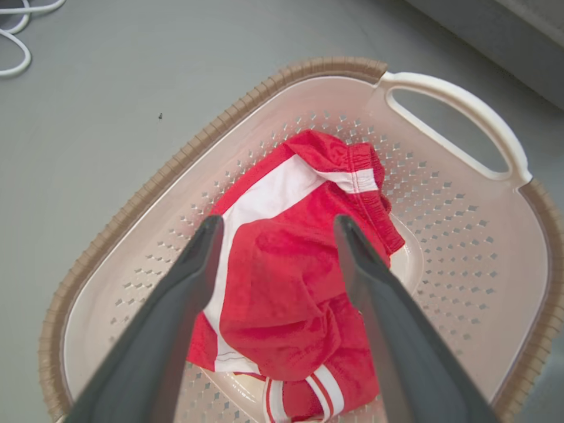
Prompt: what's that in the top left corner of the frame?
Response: It's a white cable lying on the grey floor.

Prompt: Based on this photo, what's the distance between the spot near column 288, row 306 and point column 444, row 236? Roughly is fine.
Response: 16 centimeters.

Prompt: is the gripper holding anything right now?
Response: No, its fingers are open with nothing gripped between them.

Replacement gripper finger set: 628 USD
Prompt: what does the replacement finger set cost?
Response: The replacement gripper finger set costs 628 USD.

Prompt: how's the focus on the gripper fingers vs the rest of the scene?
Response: Fingers blurry, scene mostly sharp

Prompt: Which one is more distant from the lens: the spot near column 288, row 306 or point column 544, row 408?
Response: Point column 544, row 408.

